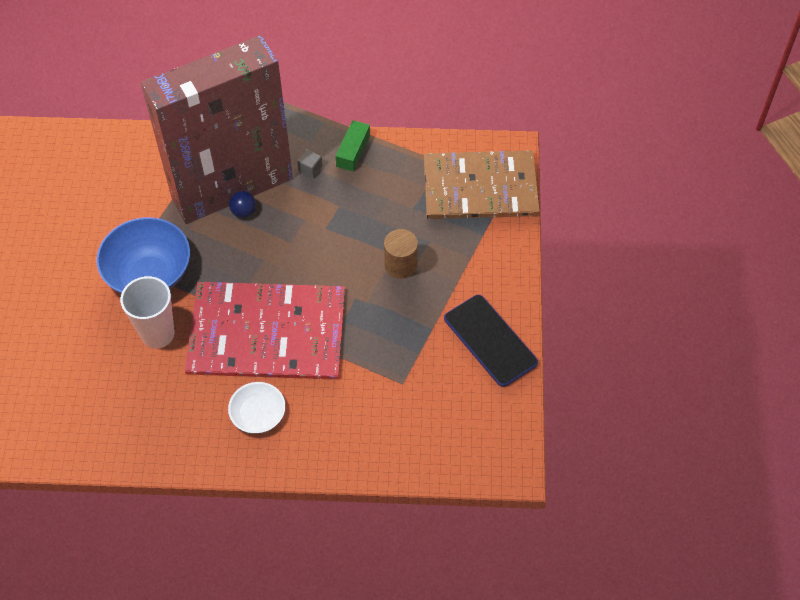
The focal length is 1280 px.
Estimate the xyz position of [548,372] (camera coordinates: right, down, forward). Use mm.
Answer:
(336, 164, 2884)

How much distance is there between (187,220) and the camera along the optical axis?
2012mm

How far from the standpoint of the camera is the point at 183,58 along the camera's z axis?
3.37 metres

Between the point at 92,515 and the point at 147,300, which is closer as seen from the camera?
the point at 147,300

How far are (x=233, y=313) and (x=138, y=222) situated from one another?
0.21 metres

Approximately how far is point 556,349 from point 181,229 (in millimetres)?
1164

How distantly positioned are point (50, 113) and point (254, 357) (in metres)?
1.65

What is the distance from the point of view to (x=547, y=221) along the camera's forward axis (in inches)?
121.98

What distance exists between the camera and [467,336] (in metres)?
1.90

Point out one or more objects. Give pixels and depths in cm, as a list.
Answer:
- bowl [256, 407]: 184.8 cm

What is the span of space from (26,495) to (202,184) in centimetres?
109.9

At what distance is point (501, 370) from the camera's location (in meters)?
1.87

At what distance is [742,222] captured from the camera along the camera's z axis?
3094 mm

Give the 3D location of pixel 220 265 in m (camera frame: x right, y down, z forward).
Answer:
(-0.278, -0.053, 1.979)

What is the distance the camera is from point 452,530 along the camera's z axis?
269.1 cm

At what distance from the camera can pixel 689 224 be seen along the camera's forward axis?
309.2 centimetres

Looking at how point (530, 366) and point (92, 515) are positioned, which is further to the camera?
point (92, 515)
